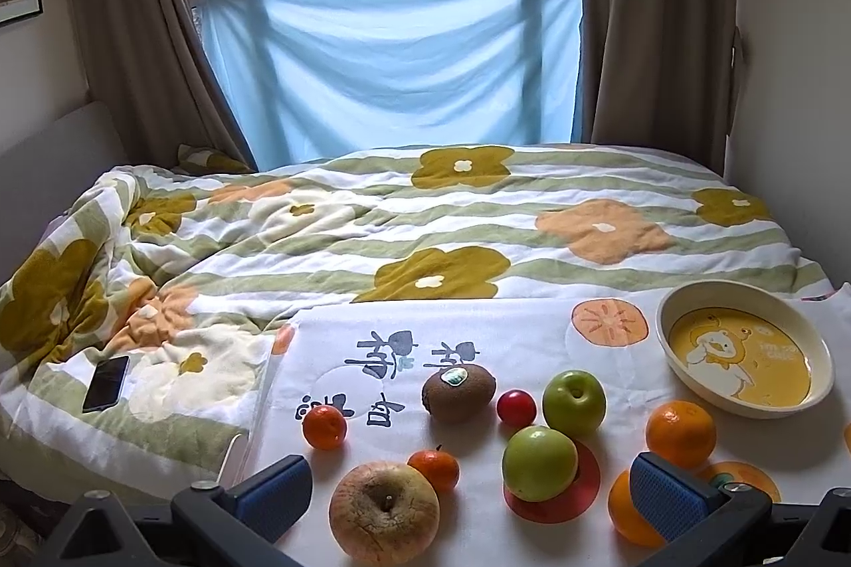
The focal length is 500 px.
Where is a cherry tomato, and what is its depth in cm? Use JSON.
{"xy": [516, 407], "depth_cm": 39.7}
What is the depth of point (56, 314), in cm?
72.6
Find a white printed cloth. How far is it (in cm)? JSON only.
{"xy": [479, 544], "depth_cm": 32.8}
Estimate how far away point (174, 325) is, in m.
0.842
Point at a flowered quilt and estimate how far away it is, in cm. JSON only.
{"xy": [413, 231], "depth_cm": 104.8}
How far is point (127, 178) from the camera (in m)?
0.939
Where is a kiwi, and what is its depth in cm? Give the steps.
Pixel: (458, 392)
Edge pixels: (428, 412), (489, 372)
Size in the image = √((489 - 428)² + (412 - 372)²) = 73 px
Actual size ≈ 6.0 cm
Depth = focal length × actual size / size in the image = 500 × 6.0 / 73 = 41.1 cm
